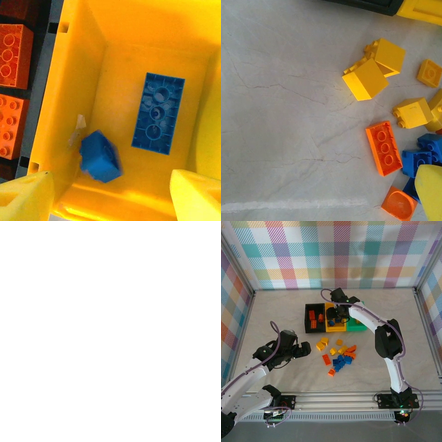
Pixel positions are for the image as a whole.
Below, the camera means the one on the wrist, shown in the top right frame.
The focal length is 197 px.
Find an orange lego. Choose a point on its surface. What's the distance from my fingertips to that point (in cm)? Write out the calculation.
Where the fingertips would meet: at (317, 176), depth ~ 9.3 cm
Orange lego: at (384, 147), depth ~ 25.2 cm
Ahead = object depth - fingertip depth = 25.2 - 9.3 = 15.9 cm
Right of the fingertips ~ 8.8 cm
Down from the fingertips ~ 2.4 cm
Straight-line distance = sqrt(ahead**2 + right**2 + down**2) = sqrt(15.9**2 + 8.8**2 + 2.4**2) = 18.3 cm
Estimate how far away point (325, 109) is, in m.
0.241
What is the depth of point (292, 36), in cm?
23.5
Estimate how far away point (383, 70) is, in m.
0.244
